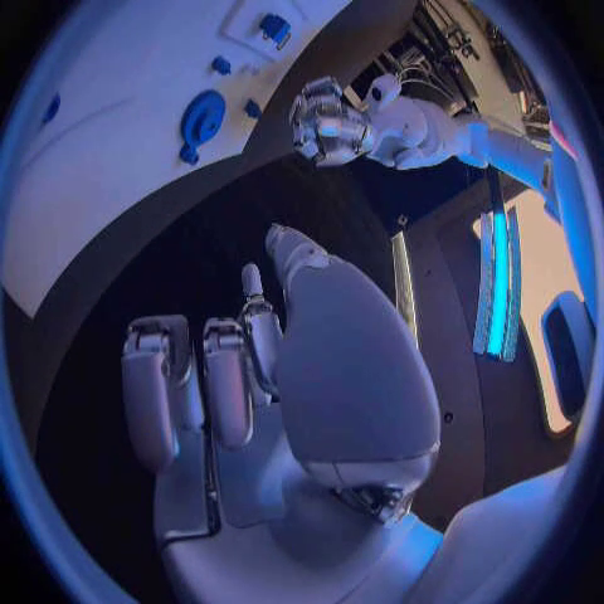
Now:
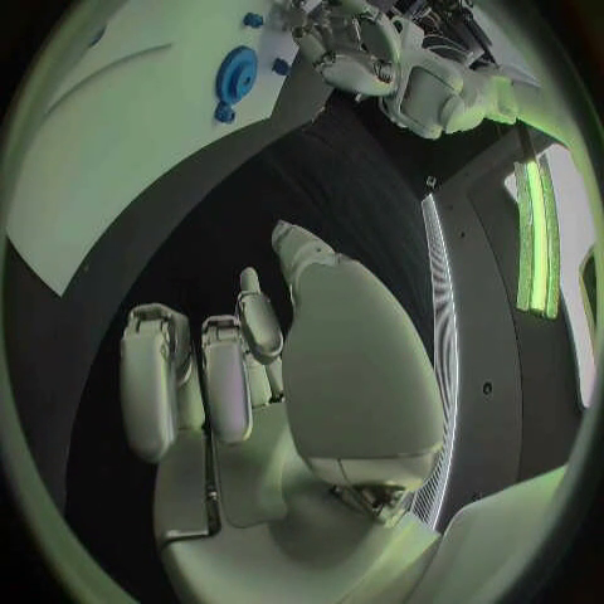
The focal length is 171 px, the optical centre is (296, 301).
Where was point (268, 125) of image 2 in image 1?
[238, 160]
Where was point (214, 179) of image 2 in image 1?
[178, 211]
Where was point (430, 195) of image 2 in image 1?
[401, 233]
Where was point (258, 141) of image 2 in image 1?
[227, 175]
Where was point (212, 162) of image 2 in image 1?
[176, 197]
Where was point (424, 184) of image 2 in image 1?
[396, 222]
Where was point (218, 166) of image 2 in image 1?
[182, 199]
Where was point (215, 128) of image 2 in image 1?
[180, 168]
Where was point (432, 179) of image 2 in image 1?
[403, 218]
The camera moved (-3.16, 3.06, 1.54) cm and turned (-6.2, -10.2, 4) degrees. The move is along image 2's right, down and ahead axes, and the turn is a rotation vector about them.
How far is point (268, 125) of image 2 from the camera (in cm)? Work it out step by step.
In image 1: (238, 160)
Lens distortion: too large to triangulate
Depth by eye ≈ 30.5 cm
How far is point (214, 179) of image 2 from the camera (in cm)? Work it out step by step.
In image 1: (178, 211)
Lens distortion: too large to triangulate
Depth by eye ≈ 26.7 cm
